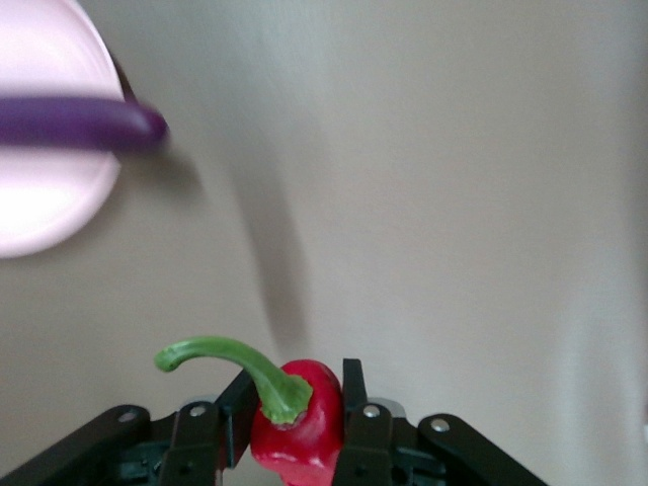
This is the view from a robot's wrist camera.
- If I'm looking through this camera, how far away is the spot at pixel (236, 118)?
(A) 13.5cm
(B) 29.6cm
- B
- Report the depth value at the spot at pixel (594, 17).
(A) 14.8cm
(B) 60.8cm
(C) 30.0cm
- C
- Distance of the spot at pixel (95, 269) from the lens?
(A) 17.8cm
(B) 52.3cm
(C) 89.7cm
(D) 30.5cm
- D
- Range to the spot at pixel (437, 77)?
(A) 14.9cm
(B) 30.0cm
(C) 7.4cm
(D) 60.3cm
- B
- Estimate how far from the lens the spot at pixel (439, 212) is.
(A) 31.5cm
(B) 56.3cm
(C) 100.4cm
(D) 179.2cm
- A
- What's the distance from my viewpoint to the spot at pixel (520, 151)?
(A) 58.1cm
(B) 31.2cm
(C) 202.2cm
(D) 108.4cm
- B
